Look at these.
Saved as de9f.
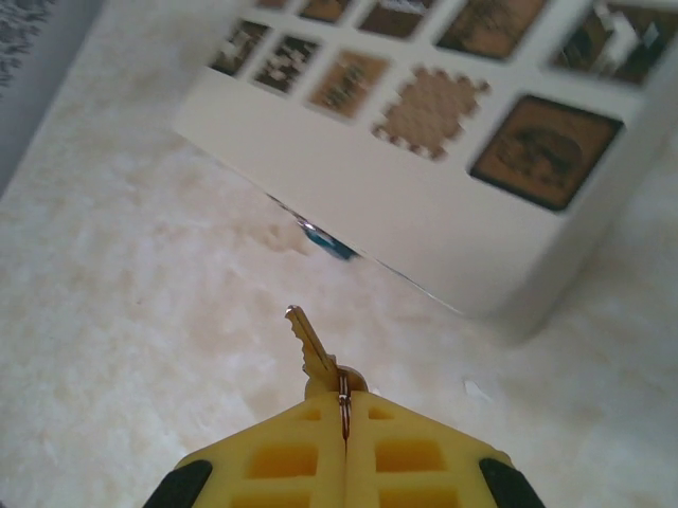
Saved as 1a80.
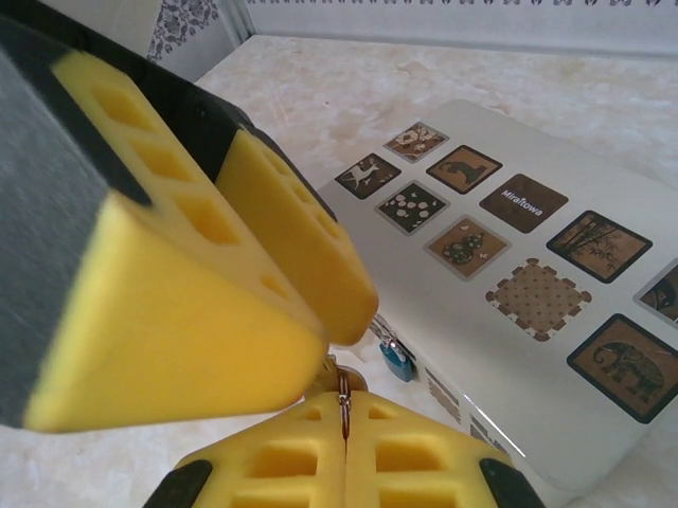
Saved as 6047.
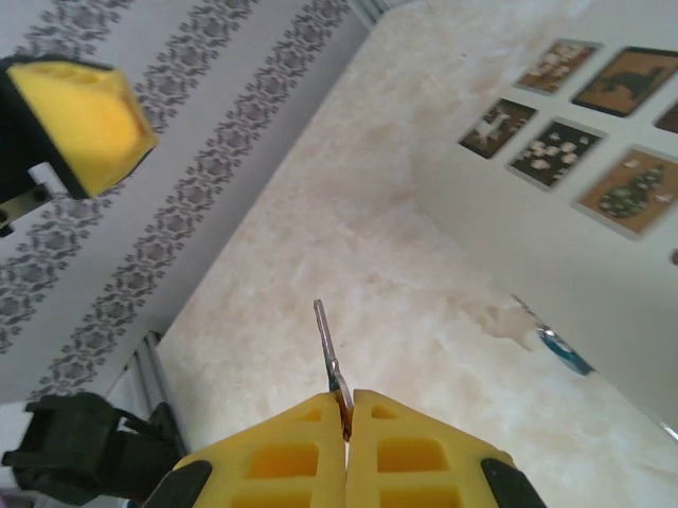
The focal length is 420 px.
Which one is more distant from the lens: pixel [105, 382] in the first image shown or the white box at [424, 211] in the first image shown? pixel [105, 382] in the first image shown
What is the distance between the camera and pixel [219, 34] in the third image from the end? 0.447 m
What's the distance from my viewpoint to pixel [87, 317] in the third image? 0.679 m
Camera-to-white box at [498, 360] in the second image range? 0.206 m
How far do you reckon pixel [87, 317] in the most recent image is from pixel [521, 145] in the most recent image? 0.699 m
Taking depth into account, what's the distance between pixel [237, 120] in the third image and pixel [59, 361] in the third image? 0.498 m
